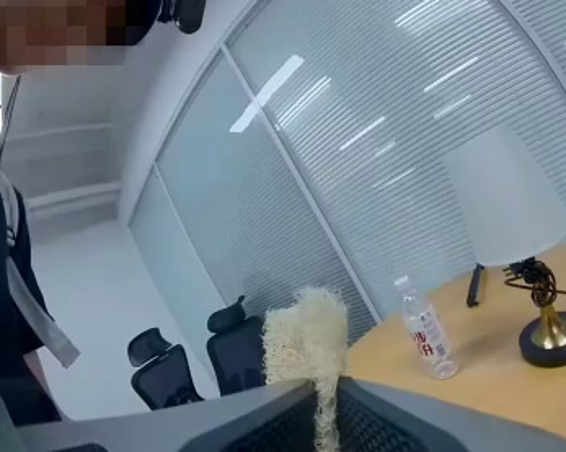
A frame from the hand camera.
the surface at (x=335, y=266) depth value - 1.17 meters.
the surface at (x=467, y=377) depth value - 0.32 meters.
the surface at (x=150, y=367) depth from viewpoint - 1.33 meters.
camera range to the surface at (x=142, y=353) - 1.37 meters.
farther object (the surface at (x=178, y=253) | the surface at (x=279, y=103)) - The surface at (x=178, y=253).
